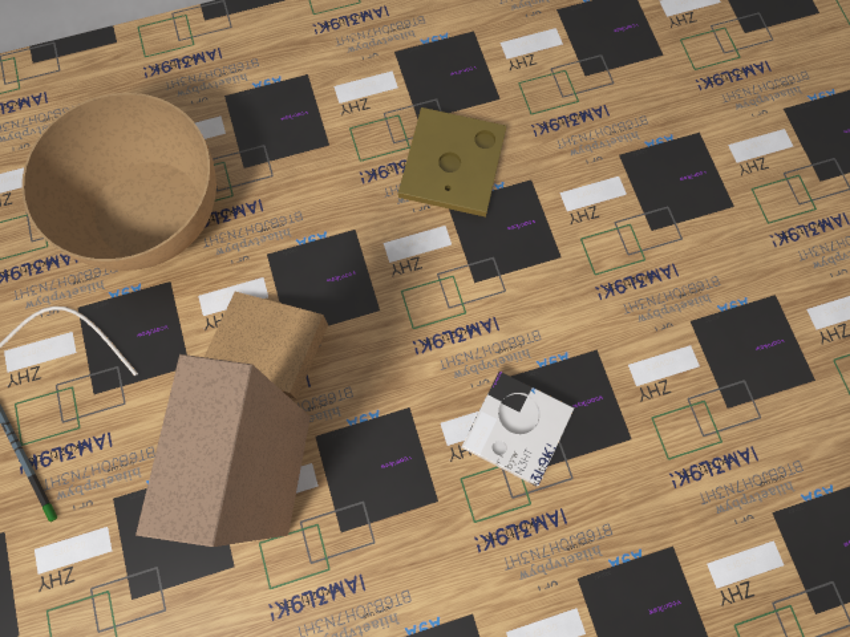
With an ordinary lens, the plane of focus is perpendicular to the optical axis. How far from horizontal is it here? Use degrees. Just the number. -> 16
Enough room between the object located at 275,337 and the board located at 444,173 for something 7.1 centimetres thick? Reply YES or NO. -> YES
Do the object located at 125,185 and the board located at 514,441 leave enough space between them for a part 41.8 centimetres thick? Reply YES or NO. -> NO
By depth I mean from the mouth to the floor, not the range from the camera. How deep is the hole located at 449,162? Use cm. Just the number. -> 0.7
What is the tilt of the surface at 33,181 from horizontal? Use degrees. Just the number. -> 86
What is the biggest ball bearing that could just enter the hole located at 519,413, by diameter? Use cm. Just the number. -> 3.6
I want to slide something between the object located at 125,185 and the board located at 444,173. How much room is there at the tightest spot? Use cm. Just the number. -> 16.3
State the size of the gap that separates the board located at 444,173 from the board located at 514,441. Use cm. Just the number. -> 15.1
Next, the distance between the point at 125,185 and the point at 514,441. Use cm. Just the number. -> 43.2
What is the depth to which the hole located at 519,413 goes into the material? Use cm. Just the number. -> 0.7
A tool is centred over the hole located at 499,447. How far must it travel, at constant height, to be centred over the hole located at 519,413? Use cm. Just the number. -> 3.4
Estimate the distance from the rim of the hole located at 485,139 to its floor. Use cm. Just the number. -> 0.6
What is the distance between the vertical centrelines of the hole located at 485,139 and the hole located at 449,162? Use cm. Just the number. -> 4.2
